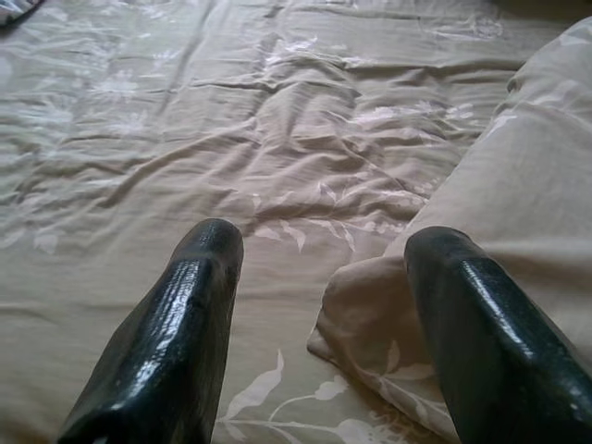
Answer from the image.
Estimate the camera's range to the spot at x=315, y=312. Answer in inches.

14.8 in

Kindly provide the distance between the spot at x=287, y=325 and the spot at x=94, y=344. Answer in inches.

7.3 in

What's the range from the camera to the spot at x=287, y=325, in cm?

36.8 cm

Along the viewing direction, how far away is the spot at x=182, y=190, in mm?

477 mm

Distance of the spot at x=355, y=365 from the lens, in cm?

32.4 cm

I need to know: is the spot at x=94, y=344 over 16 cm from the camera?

yes

